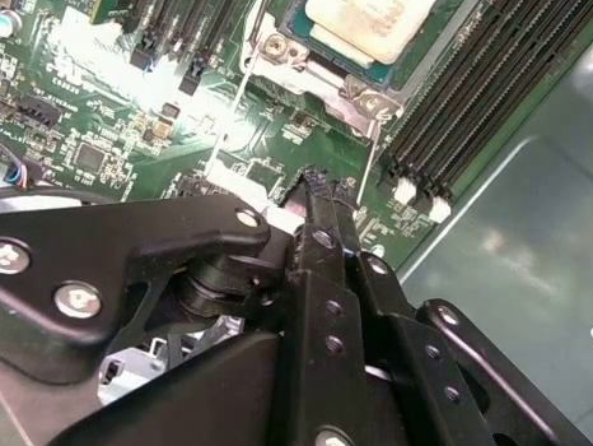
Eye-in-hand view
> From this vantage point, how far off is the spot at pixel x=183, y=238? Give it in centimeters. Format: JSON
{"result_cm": 9.6}
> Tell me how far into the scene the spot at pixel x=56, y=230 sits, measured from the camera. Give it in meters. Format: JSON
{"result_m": 0.079}
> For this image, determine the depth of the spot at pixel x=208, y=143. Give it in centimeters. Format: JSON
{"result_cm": 22.8}
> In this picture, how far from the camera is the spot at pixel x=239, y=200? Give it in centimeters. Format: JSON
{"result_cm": 12.0}
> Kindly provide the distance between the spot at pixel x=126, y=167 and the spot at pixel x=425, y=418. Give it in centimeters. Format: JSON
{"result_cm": 19.1}
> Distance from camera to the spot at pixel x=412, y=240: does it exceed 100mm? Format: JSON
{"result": true}
